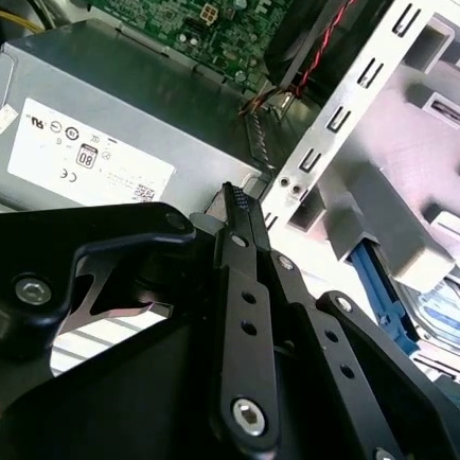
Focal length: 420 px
Measured from the camera, the closer of the white sticker @ <60, 154> and the green motherboard @ <223, 27> is the white sticker.
The maximum extent of the white sticker @ <60, 154> is roughly 8 cm.
